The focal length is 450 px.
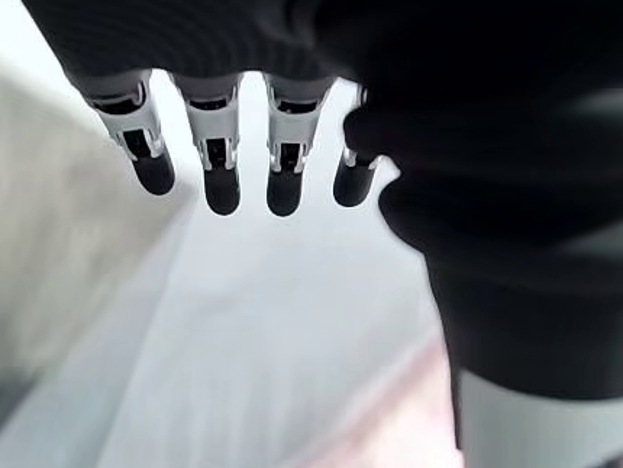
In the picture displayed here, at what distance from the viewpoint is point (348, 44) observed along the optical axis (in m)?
0.07

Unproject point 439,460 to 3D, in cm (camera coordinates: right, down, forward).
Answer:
(6.8, 12.0, 24.0)

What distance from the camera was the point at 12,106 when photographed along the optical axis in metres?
0.22

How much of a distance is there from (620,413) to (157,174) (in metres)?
0.14

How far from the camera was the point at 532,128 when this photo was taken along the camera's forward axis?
53 millimetres

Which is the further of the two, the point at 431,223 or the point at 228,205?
the point at 228,205

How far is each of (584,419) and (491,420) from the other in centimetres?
1.4

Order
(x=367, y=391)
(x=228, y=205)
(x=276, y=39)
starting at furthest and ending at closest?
(x=367, y=391), (x=228, y=205), (x=276, y=39)

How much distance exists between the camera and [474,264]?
6.3 centimetres

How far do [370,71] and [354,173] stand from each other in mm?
93

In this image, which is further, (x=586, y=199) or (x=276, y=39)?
(x=276, y=39)

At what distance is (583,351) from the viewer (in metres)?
0.06

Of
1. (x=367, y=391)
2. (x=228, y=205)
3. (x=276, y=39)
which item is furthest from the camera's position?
(x=367, y=391)

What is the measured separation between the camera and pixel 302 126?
5.93 inches

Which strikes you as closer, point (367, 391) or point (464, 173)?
point (464, 173)

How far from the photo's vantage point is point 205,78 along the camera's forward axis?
0.10 m

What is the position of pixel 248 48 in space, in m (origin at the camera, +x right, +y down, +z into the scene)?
(-0.012, -0.034, 0.086)

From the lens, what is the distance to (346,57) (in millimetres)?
68

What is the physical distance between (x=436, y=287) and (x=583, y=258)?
22 mm

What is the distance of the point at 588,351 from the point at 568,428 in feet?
0.05

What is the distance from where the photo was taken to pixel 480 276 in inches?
2.50

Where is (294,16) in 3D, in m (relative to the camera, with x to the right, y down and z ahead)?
(-0.003, -0.031, 0.070)

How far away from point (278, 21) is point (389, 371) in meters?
0.22
